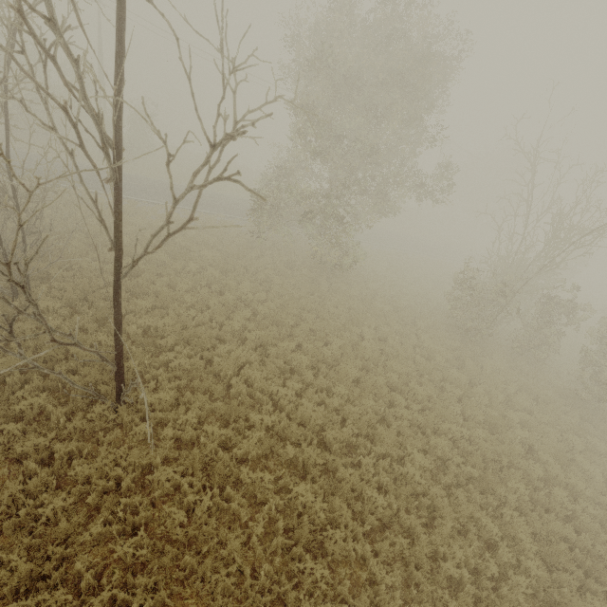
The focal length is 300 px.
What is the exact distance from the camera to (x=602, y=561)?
25.7 feet

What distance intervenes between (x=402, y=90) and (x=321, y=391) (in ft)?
44.1

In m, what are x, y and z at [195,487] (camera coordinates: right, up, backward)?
(-2.22, -3.81, -6.27)

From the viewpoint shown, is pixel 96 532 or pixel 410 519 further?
pixel 410 519

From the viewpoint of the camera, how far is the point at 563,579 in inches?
266

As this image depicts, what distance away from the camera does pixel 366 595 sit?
18.2 feet

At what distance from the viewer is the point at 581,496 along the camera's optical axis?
909 cm

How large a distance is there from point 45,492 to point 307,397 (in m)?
6.26

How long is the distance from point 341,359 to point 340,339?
1.20 meters

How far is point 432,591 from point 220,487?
486cm

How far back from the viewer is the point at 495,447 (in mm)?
9812

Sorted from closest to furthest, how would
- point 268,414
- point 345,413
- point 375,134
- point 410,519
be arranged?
1. point 410,519
2. point 268,414
3. point 345,413
4. point 375,134

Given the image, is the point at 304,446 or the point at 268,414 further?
the point at 268,414

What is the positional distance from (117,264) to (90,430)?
404cm

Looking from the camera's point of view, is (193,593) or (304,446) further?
(304,446)

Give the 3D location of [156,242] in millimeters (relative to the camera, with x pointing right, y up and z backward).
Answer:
(-7471, 3099, -15375)

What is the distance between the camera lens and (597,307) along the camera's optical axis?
33.5 m

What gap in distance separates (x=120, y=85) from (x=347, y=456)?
29.9 feet

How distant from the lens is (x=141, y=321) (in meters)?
10.1

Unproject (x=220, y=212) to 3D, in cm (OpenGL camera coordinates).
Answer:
(-648, 707, -2370)

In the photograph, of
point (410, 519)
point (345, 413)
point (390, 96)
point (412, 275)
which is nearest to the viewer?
point (410, 519)

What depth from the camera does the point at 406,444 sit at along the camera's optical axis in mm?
9031
